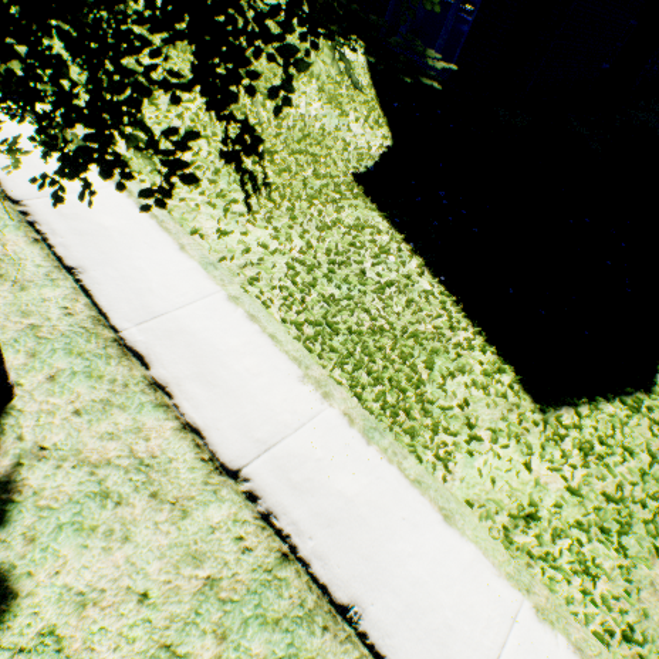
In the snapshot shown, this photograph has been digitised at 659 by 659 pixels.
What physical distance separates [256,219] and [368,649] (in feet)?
16.2

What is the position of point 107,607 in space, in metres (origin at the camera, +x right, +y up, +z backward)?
(-1.36, -1.69, -3.02)

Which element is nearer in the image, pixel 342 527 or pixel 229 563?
pixel 229 563

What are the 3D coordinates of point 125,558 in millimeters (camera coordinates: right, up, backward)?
(-1337, -1495, -3212)

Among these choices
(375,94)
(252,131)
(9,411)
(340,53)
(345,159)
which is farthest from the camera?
(375,94)

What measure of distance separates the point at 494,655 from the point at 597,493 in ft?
7.02

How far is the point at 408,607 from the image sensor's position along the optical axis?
11.4 ft

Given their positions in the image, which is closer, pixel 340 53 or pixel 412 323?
pixel 340 53

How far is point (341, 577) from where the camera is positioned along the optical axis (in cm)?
350

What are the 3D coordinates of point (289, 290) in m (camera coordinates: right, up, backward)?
(-0.48, 0.49, -5.50)

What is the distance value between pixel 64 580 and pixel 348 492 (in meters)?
2.03

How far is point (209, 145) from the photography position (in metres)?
7.31

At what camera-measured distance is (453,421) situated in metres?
4.91

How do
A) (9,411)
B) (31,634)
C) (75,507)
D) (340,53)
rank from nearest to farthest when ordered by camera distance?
(340,53), (31,634), (75,507), (9,411)

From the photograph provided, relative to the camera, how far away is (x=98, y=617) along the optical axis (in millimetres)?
2979

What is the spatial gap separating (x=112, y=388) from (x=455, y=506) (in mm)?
3131

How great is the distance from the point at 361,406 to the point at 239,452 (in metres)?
1.31

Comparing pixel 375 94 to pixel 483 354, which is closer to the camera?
pixel 483 354

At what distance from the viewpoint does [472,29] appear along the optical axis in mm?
10332

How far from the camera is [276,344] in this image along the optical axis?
189 inches

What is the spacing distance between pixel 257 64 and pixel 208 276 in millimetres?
6864

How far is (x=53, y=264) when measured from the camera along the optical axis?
4688 millimetres

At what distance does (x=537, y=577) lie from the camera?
4.01m
